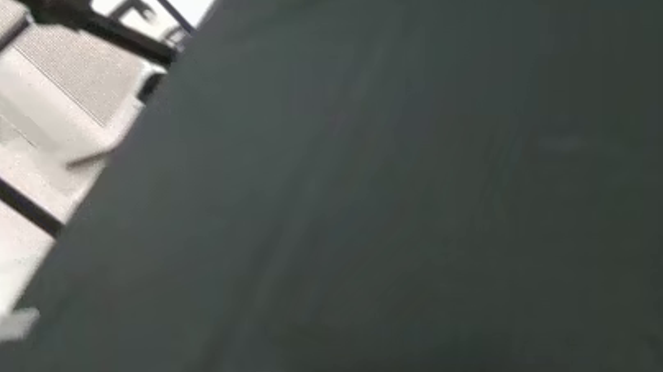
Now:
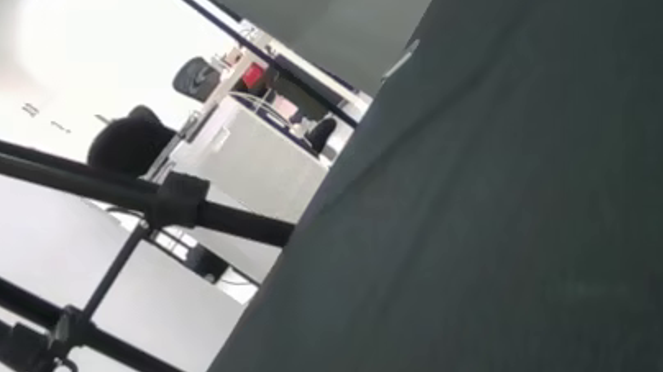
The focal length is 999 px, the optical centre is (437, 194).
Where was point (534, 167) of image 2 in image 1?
[499, 50]
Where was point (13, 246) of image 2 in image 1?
out of view
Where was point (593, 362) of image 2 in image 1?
[590, 183]
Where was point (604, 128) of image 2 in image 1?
[566, 35]
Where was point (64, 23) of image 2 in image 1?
out of view
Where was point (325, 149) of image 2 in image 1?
out of view
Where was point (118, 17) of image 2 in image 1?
out of view
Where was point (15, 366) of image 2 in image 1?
out of view
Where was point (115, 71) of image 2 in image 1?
out of view
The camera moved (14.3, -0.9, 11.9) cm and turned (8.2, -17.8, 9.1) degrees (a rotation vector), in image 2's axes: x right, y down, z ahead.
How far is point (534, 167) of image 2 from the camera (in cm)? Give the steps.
In image 1: (499, 50)
Lens distortion: small
Corrected for the turn = (499, 50) rotated by (-8.2, 17.8, -9.1) degrees = (810, 156)
Disparity in x = 810 - 534 = 276 px
Pixels from centre = 810 - 437 = 373 px
Depth = (focal length · move right - pixels from centre · move ahead) / disparity = (999 · 14.3 - 373 · 11.9) / 276 = (14285.7 - 4438.7) / 276 = 9847 / 276 = 35.7 cm
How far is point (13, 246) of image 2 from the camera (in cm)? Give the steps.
In image 1: out of view, so can't triangulate
Estimated depth ≈ 219.1 cm
